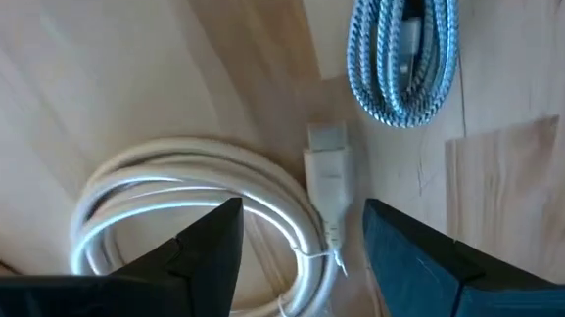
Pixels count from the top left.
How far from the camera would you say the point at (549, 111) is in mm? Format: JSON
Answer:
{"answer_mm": 128}
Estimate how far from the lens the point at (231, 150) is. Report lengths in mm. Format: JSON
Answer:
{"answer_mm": 140}
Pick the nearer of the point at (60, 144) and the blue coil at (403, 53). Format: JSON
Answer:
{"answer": "blue coil at (403, 53)"}
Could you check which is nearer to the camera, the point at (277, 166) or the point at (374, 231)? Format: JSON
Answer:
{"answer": "point at (374, 231)"}
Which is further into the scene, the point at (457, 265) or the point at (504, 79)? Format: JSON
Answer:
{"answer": "point at (504, 79)"}
